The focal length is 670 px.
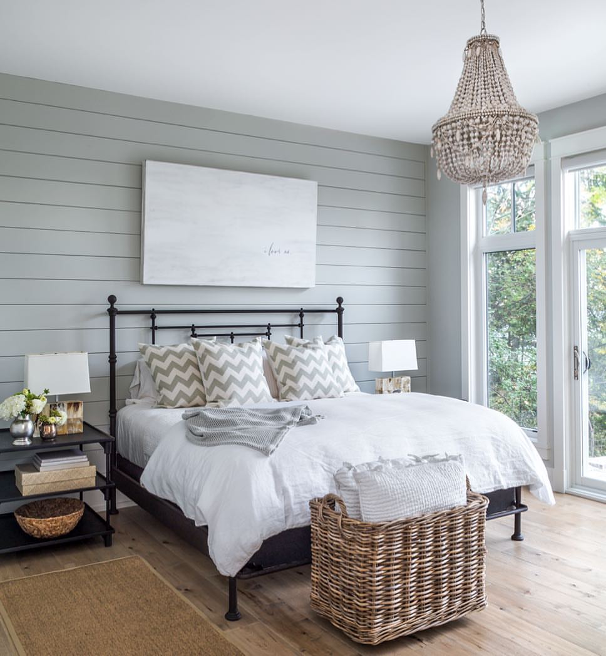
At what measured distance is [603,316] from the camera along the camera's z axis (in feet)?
14.7

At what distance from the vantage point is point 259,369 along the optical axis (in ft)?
14.0

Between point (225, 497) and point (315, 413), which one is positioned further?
point (315, 413)

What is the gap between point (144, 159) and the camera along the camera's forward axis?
4.43 metres

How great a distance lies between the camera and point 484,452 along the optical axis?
3.42m

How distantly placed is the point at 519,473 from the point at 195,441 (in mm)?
1705

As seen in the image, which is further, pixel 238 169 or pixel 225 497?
pixel 238 169

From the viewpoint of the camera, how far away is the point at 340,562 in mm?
2490

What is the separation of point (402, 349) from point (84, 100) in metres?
2.79

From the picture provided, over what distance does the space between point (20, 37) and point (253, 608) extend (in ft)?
10.0

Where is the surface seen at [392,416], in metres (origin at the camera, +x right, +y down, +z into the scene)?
(0.46, 0.46, 3.47)

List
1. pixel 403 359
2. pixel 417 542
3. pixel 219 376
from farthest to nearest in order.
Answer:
pixel 403 359 → pixel 219 376 → pixel 417 542

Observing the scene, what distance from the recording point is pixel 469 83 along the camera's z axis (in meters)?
2.72

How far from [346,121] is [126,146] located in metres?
1.65

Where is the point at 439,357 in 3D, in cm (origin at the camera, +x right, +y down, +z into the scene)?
(115, 25, 564)

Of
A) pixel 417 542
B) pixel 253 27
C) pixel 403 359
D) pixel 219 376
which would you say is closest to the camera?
pixel 417 542

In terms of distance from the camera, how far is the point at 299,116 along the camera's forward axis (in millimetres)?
4859

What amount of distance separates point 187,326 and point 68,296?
81cm

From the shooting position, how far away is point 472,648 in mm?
2467

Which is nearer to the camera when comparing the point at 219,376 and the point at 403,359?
the point at 219,376

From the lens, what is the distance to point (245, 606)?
2.84 meters

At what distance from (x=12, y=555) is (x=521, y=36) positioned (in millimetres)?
3801

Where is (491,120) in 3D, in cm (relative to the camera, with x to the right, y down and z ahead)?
(73, -81, 259)
